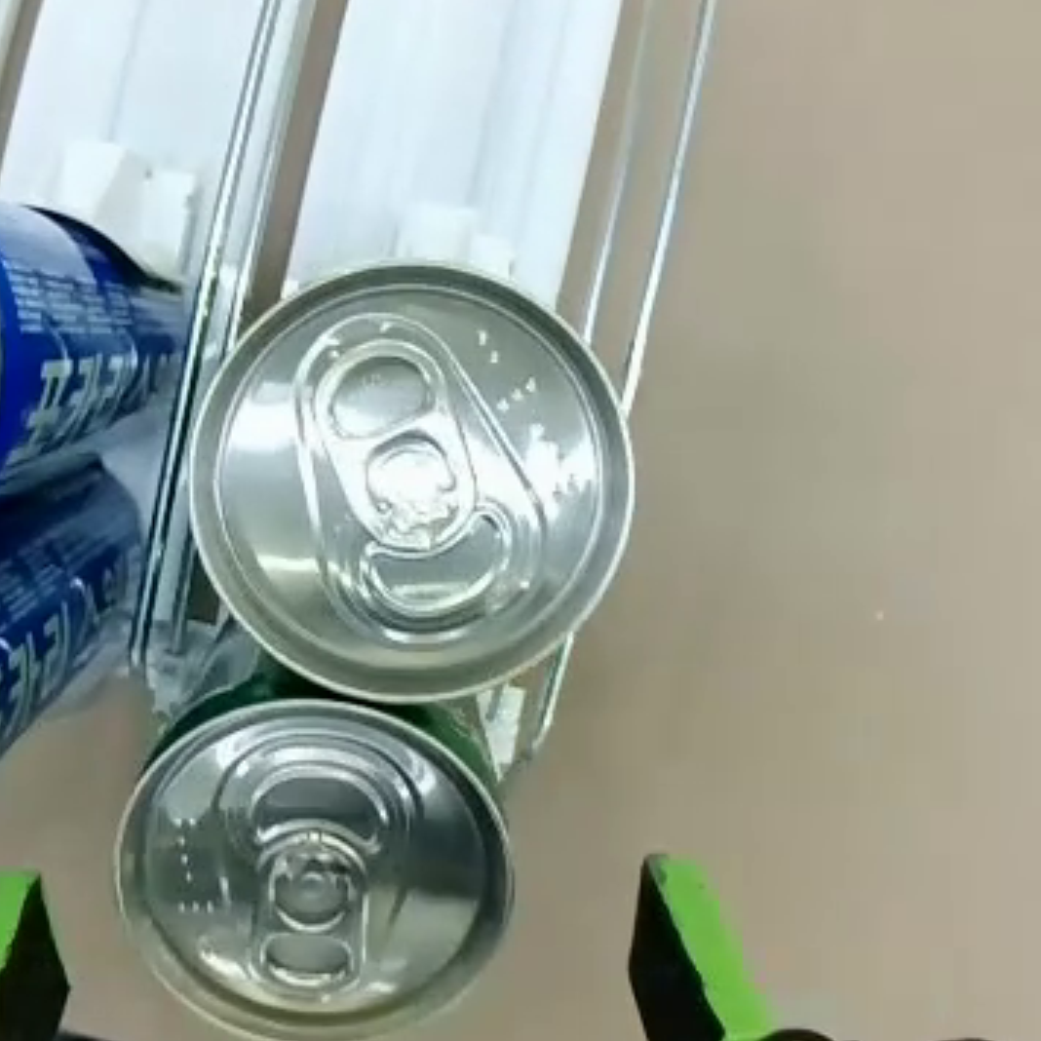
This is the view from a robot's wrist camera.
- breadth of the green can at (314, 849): 2.0in.
